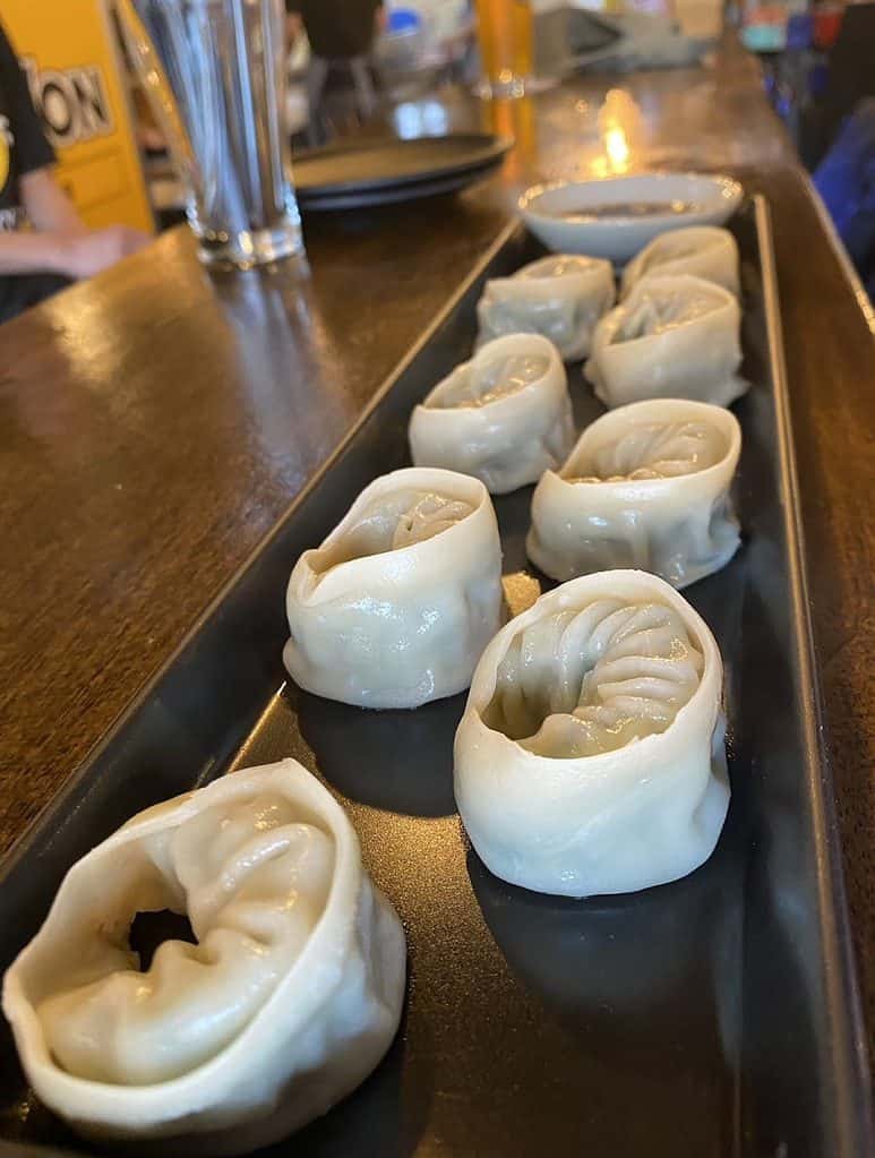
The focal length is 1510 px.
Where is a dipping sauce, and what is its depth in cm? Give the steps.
Location: (627, 211)
Endpoints: (551, 215), (701, 206)
Span in the image = √((701 − 551)² + (215 − 206)²) = 150 px
True span ≈ 7.1 cm
Distance from the camera = focal length × true span ÷ span in the image = 1510 × 7.1 ÷ 150 = 71.5 cm
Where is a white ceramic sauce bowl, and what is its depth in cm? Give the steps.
Location: (618, 214)
Endpoints: (525, 221), (740, 196)
Span in the image = √((740 − 525)² + (221 − 196)²) = 216 px
True span ≈ 10.0 cm
Distance from the camera = focal length × true span ÷ span in the image = 1510 × 10.0 ÷ 216 = 69.9 cm
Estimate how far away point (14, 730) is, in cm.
44.3
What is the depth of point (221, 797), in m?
0.413
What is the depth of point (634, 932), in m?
0.416
